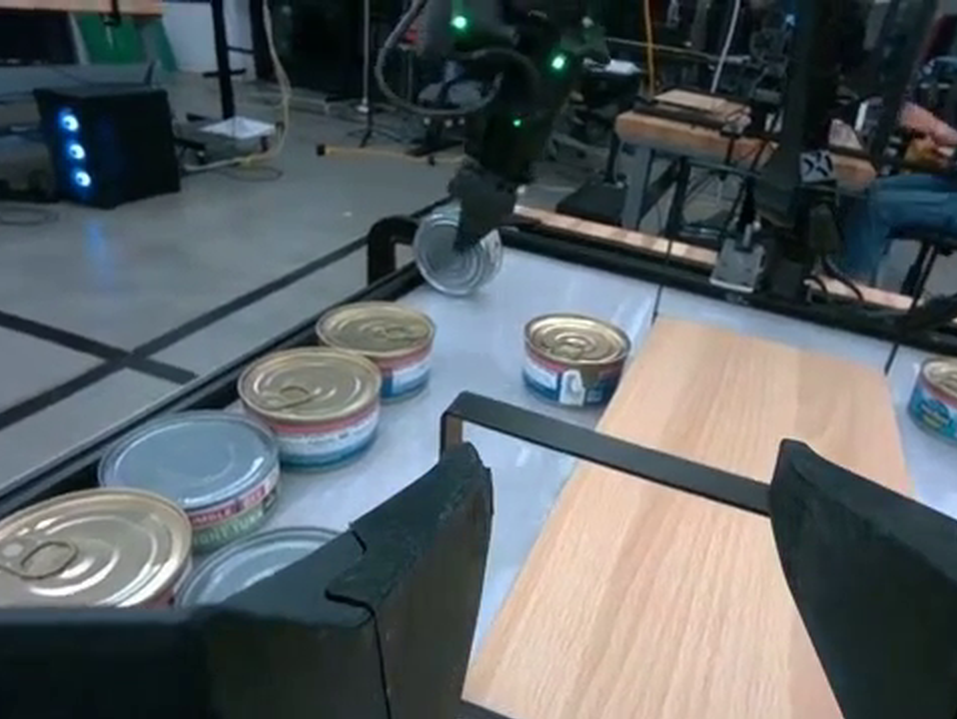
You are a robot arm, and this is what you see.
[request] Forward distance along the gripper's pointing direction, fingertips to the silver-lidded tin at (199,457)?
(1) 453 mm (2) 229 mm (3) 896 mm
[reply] (2)
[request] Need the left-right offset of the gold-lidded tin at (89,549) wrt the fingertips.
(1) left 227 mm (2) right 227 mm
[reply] (1)
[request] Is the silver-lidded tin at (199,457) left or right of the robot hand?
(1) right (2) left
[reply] (2)
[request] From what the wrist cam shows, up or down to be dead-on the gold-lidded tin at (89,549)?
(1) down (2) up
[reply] (1)
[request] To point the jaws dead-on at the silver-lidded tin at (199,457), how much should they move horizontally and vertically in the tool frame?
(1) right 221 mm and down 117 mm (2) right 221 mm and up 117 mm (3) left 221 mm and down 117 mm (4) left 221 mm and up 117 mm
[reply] (3)
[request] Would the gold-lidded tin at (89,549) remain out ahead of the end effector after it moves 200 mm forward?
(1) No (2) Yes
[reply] (1)
